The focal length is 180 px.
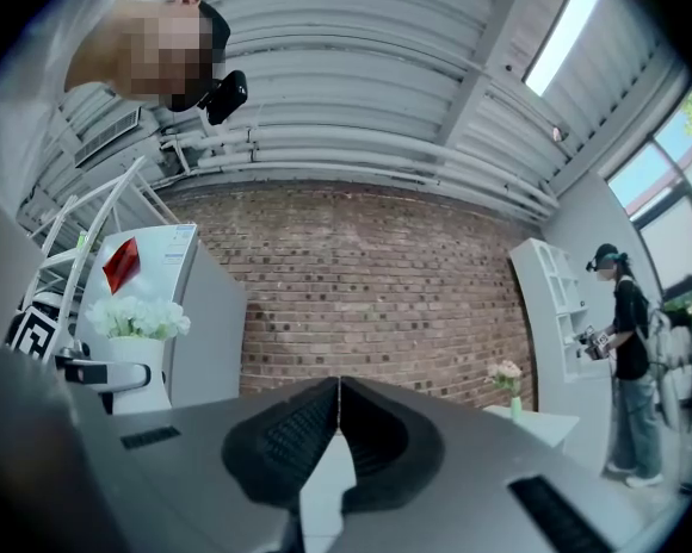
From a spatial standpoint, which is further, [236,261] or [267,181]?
[267,181]

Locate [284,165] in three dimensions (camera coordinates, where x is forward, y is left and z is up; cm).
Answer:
(124.0, 47.1, 87.1)

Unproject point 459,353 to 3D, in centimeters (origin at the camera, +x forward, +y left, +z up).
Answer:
(99.4, -73.4, -48.8)

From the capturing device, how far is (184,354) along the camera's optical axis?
1.279 ft

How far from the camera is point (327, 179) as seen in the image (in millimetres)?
1485

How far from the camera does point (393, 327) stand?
101.8 cm

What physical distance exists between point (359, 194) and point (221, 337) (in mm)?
1392

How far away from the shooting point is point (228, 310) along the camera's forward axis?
0.687m

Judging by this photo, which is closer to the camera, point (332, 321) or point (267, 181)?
point (332, 321)

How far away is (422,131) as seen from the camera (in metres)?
1.367

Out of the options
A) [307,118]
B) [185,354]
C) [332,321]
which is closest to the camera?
[185,354]

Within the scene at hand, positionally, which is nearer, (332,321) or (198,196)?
(332,321)

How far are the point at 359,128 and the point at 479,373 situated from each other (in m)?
2.125

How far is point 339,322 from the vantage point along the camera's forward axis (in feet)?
3.256

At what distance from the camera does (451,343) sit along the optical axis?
39.91 inches

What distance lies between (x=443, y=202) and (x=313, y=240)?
1327 mm

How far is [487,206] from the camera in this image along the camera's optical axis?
1.729 m

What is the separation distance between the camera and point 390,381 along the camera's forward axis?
886 mm

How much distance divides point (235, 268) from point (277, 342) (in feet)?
1.791

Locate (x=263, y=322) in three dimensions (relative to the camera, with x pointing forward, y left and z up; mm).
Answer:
(934, 464, -256)

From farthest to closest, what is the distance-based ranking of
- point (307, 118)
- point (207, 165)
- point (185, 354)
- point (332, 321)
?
point (307, 118)
point (207, 165)
point (332, 321)
point (185, 354)

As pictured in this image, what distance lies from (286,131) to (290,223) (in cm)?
66.9

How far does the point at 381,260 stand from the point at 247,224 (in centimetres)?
98.5
